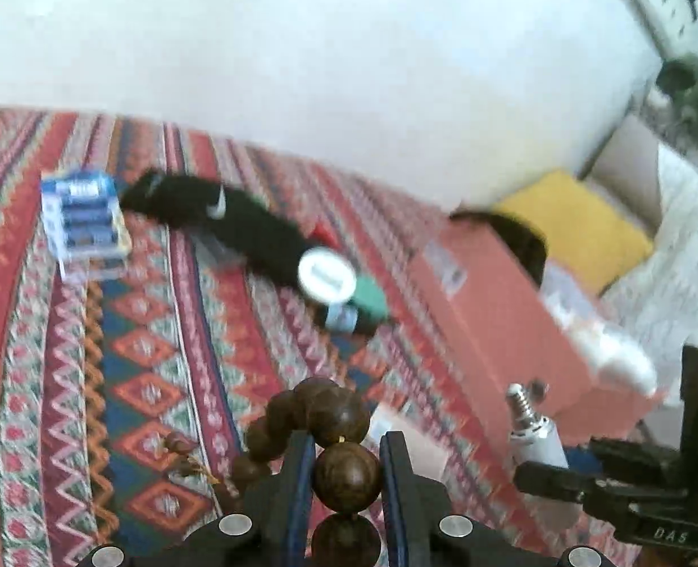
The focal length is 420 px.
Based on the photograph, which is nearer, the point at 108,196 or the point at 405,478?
the point at 405,478

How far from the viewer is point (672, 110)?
862mm

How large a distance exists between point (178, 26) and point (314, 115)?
0.30m

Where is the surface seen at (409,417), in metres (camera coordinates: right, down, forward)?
(0.053, 0.117, 0.355)

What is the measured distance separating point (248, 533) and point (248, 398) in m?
0.23

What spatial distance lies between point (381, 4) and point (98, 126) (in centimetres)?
50.4

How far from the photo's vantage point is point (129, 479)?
19.3 cm

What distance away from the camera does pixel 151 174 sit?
16.08 inches

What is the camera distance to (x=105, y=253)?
1.022ft

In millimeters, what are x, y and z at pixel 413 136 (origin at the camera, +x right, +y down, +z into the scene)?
(134, -316, 857)

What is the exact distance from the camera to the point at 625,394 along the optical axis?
39.8cm

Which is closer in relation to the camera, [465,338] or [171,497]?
[171,497]

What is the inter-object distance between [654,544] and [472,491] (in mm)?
194

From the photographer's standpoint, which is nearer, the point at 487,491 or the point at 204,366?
the point at 204,366

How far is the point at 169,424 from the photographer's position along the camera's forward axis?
0.771 feet

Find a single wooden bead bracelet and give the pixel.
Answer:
(318,431)

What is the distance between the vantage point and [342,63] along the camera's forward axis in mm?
688

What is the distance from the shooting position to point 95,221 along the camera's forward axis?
329mm
